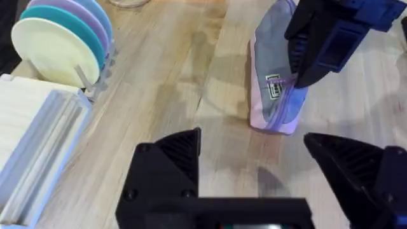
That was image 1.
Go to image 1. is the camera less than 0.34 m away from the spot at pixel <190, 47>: no
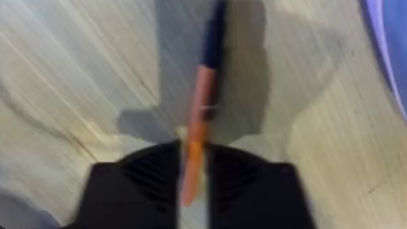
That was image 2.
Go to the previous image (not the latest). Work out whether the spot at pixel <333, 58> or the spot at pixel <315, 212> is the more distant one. the spot at pixel <315, 212>
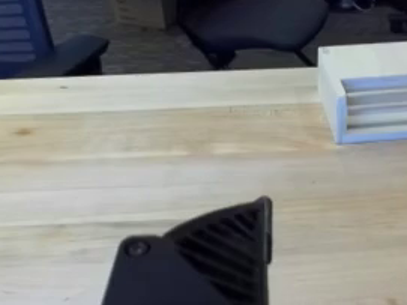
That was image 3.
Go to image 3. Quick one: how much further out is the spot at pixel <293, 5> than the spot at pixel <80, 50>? 0.710 m
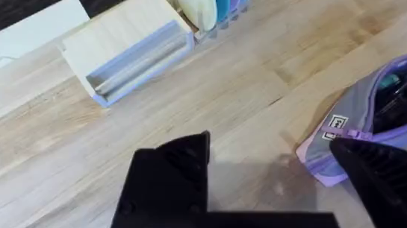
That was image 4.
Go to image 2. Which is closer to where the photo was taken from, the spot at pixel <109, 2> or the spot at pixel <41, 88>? the spot at pixel <109, 2>
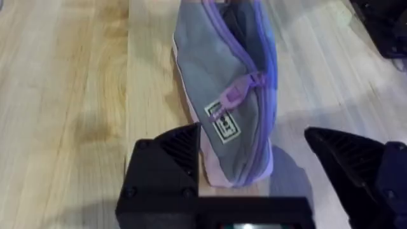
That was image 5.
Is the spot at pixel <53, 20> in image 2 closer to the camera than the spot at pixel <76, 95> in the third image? yes
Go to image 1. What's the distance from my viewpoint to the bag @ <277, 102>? 0.311 m
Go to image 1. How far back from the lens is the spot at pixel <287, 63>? 0.316 m
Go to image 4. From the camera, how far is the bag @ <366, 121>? 0.332 m
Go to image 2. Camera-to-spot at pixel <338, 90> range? 0.187 m
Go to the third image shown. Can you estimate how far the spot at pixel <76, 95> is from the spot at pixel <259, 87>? 0.208 m
